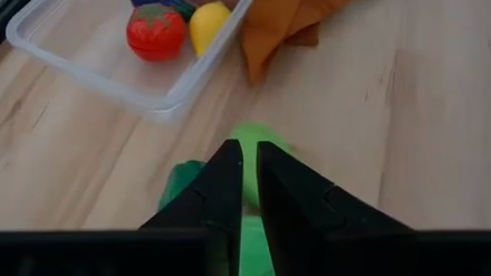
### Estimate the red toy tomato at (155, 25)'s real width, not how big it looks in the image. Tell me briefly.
5.3 centimetres or so.

